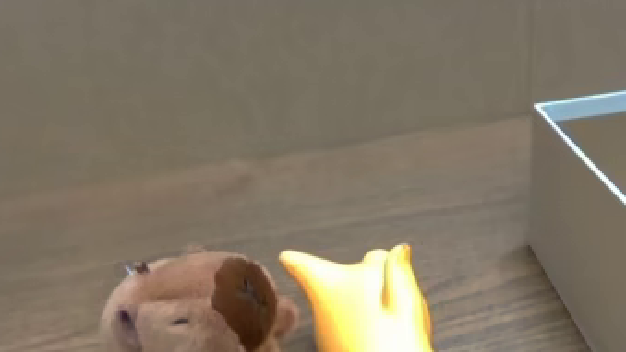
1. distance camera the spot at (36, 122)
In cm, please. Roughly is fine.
about 59cm
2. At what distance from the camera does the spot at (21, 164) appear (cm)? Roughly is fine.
about 61cm
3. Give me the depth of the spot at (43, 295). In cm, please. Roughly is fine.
about 45cm
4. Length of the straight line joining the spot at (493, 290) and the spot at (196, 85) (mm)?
about 346mm
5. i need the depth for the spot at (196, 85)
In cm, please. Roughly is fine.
about 58cm
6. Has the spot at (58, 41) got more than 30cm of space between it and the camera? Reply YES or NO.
YES
